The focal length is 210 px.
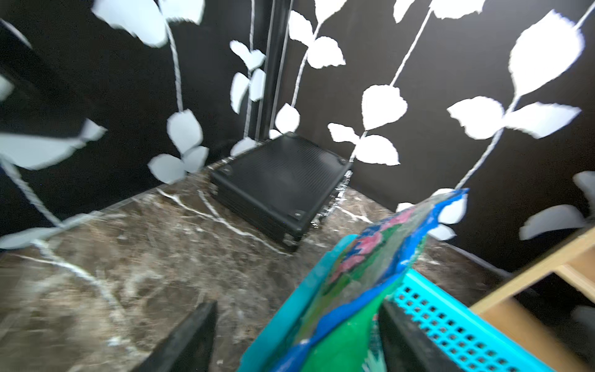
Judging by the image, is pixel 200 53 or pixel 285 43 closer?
pixel 200 53

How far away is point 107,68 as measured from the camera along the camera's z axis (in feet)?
0.961

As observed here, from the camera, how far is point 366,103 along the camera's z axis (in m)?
0.488

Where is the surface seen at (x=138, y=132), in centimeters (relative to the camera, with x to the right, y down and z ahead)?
(-27.3, -9.5, 36.3)

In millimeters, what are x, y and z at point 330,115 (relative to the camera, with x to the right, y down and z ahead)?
(93, -184, 542)

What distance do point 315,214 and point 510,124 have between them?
387 mm

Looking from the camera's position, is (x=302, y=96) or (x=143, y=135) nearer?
(x=143, y=135)

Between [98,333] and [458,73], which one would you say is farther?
[458,73]

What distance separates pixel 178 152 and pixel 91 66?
0.188 m

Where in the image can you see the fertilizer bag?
(370, 267)

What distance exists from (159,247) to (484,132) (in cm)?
59.8

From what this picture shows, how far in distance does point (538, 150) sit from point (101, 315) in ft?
2.269

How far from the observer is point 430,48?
397 mm

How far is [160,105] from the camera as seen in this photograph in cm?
37.4

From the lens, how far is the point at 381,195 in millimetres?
550

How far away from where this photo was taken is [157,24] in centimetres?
31.8

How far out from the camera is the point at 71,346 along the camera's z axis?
20.8 centimetres

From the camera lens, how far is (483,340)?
8.83 inches
